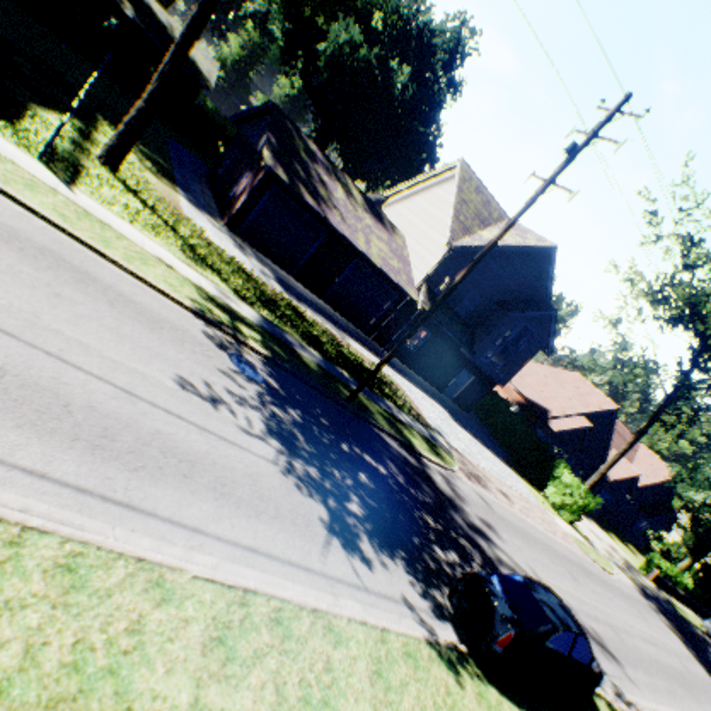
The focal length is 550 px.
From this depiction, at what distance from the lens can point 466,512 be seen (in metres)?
17.6

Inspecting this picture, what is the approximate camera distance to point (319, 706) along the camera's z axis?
6.13m

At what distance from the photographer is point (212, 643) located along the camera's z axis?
589cm

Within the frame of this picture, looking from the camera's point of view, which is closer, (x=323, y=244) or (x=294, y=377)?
(x=294, y=377)

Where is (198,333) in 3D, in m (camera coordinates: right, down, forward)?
(-3.72, -0.45, 13.68)

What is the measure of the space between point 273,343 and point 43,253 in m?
6.89

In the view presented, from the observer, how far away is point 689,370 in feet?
96.2

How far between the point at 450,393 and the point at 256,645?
31.1 m

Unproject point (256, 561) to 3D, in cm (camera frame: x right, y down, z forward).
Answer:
(-144, 305, 784)

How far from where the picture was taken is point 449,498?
57.4ft

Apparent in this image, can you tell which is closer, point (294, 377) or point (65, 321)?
point (65, 321)

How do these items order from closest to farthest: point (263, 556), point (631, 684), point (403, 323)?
point (263, 556)
point (631, 684)
point (403, 323)

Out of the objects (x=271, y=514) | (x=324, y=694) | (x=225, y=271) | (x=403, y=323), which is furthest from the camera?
(x=403, y=323)

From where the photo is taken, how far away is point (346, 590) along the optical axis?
882cm

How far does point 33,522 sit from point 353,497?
7.36 metres

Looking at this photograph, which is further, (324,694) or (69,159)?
(69,159)

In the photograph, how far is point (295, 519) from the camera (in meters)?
9.59

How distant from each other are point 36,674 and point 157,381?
6.25 m

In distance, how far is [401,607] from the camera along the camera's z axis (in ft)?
31.4

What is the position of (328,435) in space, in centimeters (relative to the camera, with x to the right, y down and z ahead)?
(-68, 215, 1422)

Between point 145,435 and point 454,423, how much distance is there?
77.2ft

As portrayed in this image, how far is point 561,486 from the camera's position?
105 ft

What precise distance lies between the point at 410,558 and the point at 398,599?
73.5 inches
